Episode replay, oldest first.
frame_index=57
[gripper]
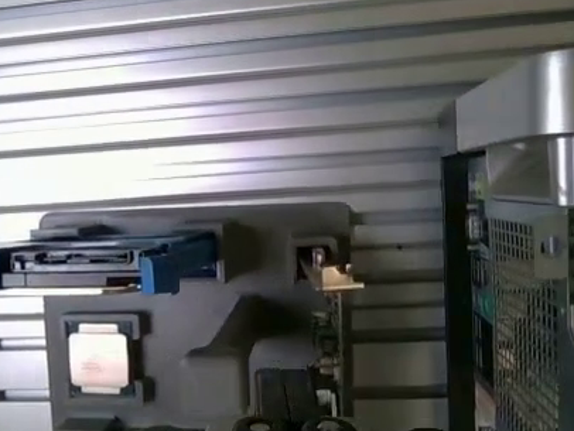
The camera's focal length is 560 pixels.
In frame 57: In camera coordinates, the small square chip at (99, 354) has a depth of 0.370 meters.
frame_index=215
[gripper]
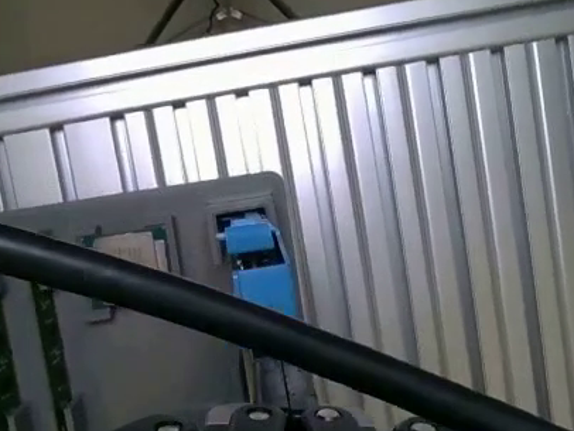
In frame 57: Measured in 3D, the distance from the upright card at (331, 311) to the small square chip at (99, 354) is 0.167 meters.
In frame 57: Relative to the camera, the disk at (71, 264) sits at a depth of 0.229 meters.
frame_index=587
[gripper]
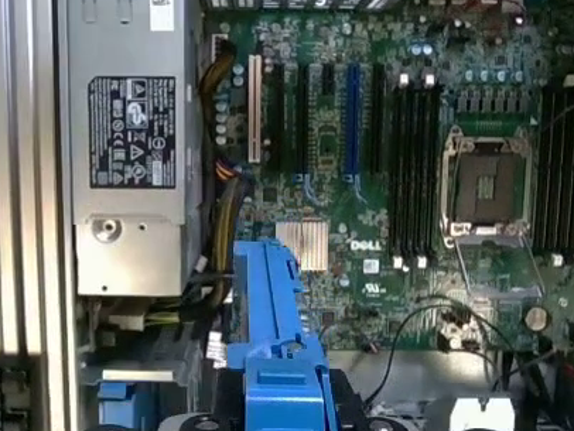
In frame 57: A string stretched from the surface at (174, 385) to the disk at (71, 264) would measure 0.180 meters.
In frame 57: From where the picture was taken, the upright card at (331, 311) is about 0.318 meters away.
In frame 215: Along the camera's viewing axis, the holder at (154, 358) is 0.344 meters out.
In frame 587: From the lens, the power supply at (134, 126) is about 0.316 meters away.
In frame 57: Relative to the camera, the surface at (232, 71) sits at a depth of 0.378 meters.
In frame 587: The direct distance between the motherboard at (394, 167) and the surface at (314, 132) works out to 0.073 meters.
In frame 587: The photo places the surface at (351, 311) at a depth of 0.493 meters.
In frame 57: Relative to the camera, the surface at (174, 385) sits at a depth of 0.379 meters.
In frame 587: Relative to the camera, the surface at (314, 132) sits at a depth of 0.474 meters.
